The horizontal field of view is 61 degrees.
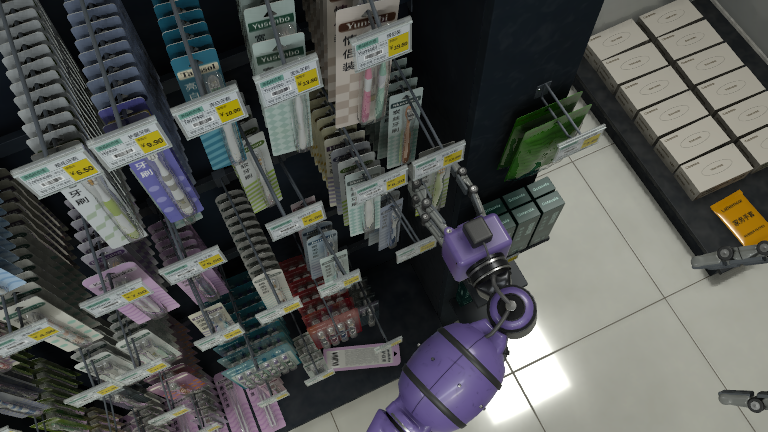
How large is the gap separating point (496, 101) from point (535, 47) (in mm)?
115

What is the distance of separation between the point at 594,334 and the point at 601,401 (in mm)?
223

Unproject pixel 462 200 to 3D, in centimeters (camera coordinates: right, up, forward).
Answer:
(16.0, 3.2, 132.9)

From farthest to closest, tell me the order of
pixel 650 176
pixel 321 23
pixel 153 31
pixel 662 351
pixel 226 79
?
pixel 650 176 > pixel 662 351 > pixel 226 79 > pixel 153 31 > pixel 321 23

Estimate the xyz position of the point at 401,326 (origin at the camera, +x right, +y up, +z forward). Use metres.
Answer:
(0.057, -0.360, 2.131)

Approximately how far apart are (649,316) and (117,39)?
2.030 metres

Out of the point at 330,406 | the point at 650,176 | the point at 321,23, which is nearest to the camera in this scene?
the point at 321,23

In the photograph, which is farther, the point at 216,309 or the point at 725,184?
the point at 725,184

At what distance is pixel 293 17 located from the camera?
73.1 centimetres

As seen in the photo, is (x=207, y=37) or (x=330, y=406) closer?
(x=207, y=37)

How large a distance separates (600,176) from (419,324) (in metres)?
0.934

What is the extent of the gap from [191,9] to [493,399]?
5.743ft

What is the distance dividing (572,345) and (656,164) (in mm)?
732

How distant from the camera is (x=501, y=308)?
3.008 ft

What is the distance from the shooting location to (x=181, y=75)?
0.697m

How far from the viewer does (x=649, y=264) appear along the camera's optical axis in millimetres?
2329

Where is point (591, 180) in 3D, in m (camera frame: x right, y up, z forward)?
(0.785, 0.134, 2.475)

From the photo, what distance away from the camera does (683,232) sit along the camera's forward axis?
234.3 cm

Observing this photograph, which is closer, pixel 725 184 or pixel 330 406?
pixel 330 406

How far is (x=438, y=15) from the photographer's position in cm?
101.4

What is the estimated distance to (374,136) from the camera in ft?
3.891

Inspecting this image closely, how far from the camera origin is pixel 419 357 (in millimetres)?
913

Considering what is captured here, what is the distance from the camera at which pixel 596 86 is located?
8.261 feet
